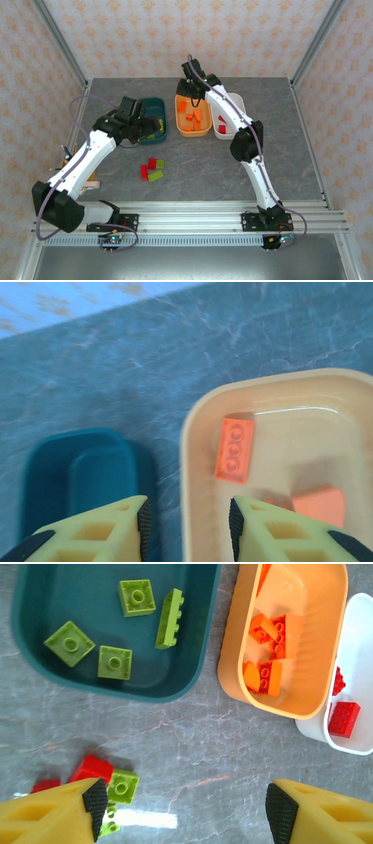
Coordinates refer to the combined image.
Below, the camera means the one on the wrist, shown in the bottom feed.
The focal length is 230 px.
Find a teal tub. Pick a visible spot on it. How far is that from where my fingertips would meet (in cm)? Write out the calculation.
Where the fingertips would meet: at (186, 789), depth ≈ 9.4 cm
Teal tub: at (58, 593), depth ≈ 22.9 cm
Forward = object depth − fingertip depth = 22.9 − 9.4 = 13.5 cm
Right of the fingertips ≈ -12.8 cm
Down from the fingertips ≈ -14.7 cm
Distance = √(forward² + right² + down²) = √(13.5² + (-12.8)² + (-14.7)²) = 23.7 cm
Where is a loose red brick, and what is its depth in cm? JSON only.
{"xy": [92, 769], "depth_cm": 22.7}
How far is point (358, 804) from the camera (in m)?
0.069
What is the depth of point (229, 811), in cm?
34.4
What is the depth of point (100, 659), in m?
0.229
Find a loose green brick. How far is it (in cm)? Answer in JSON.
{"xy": [123, 786], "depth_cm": 25.5}
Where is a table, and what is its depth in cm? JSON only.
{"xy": [233, 756], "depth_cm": 34.1}
